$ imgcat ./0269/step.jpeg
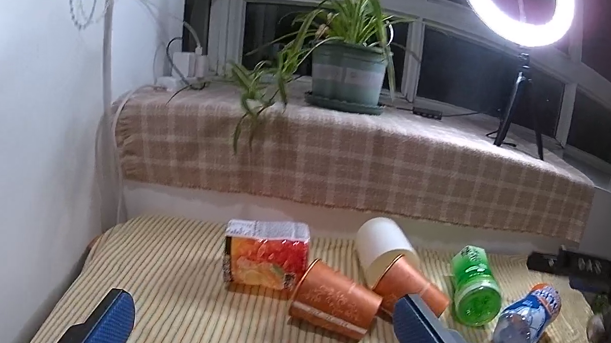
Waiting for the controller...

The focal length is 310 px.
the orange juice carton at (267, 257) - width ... 91 mm
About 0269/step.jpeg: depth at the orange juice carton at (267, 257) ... 339 mm
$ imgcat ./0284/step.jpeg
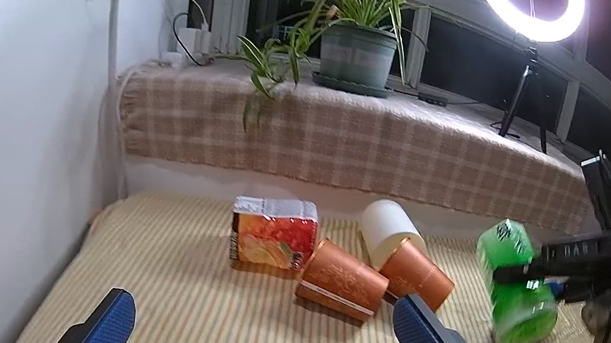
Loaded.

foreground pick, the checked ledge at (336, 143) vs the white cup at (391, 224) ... the white cup
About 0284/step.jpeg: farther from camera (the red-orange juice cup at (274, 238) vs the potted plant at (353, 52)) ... the potted plant
